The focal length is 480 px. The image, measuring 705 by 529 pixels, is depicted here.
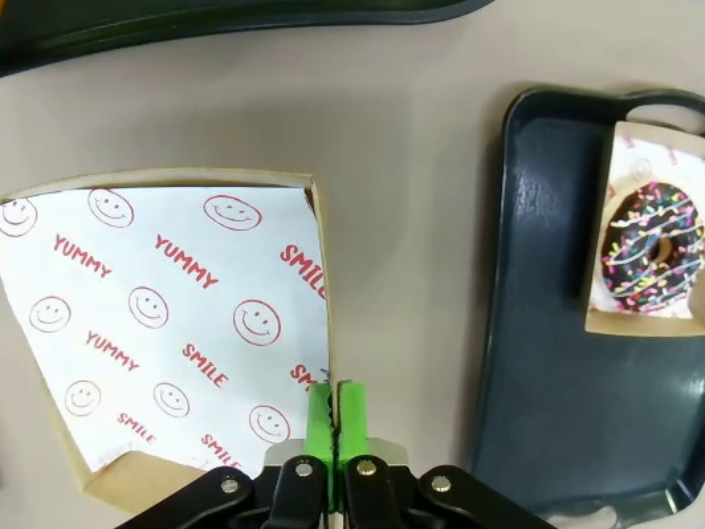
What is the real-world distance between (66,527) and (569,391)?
1.757 ft

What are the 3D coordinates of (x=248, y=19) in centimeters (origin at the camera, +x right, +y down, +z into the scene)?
(-6.5, -15.8, 27.6)

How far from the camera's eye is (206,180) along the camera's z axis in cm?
13.7

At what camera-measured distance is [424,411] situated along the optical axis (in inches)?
14.54

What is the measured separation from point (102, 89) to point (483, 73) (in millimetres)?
266

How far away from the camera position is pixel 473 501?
90mm

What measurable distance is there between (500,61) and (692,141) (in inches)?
6.26

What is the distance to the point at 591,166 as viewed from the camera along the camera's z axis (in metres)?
0.312

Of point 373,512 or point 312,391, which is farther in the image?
point 312,391

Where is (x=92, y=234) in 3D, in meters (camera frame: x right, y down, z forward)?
(-0.089, -0.011, 0.147)

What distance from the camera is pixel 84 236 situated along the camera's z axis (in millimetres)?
148

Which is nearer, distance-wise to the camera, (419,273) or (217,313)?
(217,313)

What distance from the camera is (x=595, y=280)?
11.89 inches

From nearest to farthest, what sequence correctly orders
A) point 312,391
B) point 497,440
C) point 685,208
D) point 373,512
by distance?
1. point 373,512
2. point 312,391
3. point 685,208
4. point 497,440

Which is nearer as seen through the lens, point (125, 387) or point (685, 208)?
point (125, 387)

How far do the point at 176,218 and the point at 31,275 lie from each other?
0.072 meters

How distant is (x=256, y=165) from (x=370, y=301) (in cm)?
12.5

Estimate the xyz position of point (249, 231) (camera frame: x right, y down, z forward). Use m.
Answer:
(-0.030, -0.010, 0.137)

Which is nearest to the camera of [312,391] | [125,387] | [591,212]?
[312,391]

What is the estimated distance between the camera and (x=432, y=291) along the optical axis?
34.1cm

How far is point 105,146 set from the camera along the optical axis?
307 mm

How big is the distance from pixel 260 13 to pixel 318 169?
11.2 centimetres

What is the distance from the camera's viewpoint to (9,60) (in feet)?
0.921
